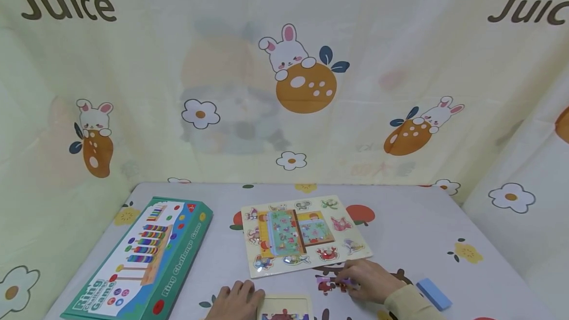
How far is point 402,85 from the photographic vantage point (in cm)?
55.1

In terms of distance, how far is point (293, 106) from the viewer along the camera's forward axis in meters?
0.564

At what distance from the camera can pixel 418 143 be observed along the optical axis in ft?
2.284

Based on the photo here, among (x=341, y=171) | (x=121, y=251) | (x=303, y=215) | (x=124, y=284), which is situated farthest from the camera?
(x=341, y=171)

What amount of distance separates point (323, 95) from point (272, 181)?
0.367m

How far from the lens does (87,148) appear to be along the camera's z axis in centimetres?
52.4

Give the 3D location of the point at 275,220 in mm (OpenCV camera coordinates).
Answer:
(-26, 183, 655)

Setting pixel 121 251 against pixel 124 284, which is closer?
pixel 124 284

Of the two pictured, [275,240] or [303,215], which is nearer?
[275,240]

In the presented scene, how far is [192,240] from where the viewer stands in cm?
55.8

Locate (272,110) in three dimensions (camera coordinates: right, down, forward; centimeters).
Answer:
(-3.0, -13.2, 57.5)

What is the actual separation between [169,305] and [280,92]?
0.534 meters

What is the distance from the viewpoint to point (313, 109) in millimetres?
572

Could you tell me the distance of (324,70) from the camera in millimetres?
504

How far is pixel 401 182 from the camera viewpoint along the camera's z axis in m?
0.822

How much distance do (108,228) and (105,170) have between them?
0.172 metres

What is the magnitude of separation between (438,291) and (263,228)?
407 mm

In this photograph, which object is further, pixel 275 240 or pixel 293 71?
pixel 275 240

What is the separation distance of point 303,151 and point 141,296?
1.662 feet

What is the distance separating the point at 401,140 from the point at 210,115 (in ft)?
1.717

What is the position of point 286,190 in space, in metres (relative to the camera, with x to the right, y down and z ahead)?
(0.007, 0.108, 0.770)

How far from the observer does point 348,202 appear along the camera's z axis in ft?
2.421

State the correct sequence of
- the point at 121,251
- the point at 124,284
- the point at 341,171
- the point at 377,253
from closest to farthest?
the point at 124,284, the point at 121,251, the point at 377,253, the point at 341,171
